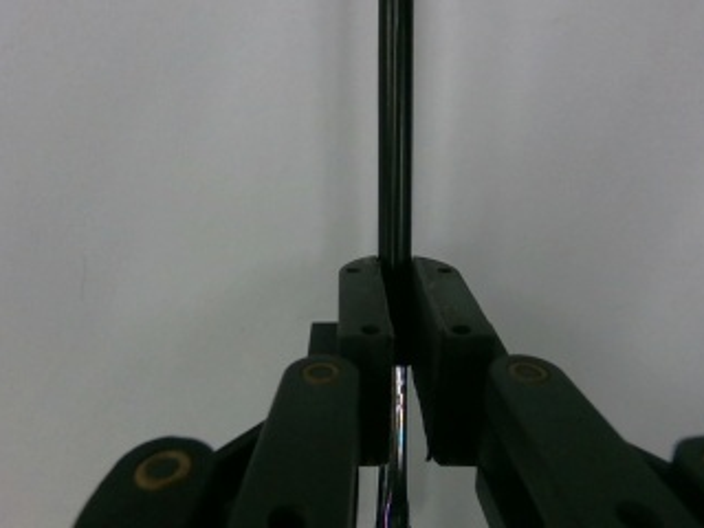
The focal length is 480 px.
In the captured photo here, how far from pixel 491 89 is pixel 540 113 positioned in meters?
0.014

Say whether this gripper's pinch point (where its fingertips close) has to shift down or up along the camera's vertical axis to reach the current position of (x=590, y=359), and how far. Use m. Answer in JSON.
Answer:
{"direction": "down", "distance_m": 0.019}

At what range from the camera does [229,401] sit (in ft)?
0.419

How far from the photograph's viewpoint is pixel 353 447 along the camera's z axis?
0.181 feet

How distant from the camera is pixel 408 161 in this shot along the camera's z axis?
9.0 centimetres

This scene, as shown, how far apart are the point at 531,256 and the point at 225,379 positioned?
87 mm

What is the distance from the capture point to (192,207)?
0.123 meters

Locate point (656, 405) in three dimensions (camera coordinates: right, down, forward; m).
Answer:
(0.085, 0.039, 0.131)

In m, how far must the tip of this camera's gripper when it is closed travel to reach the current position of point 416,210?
0.025

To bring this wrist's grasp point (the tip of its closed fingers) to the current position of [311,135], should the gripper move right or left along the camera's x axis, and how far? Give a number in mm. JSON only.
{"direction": "left", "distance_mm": 21}

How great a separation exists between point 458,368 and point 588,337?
7.3cm

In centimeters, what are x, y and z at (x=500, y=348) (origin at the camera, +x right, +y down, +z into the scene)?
(2.4, 1.3, 7.5)

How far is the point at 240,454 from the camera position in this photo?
0.063 meters

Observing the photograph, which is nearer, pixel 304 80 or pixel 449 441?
pixel 449 441

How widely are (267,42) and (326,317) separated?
2.81 inches

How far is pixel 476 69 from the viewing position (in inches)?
4.77

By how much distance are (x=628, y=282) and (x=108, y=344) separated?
0.139 m

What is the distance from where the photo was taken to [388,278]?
0.095 meters

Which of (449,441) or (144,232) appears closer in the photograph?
(449,441)

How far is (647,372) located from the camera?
0.130 metres

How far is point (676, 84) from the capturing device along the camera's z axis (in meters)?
0.123

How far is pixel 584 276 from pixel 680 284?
0.089ft

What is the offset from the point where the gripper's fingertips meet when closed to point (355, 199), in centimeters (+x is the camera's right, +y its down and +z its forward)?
(-1.0, -2.4, 1.0)

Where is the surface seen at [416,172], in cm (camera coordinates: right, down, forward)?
(1.7, -2.4, 12.3)

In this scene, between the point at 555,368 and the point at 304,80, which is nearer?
the point at 555,368
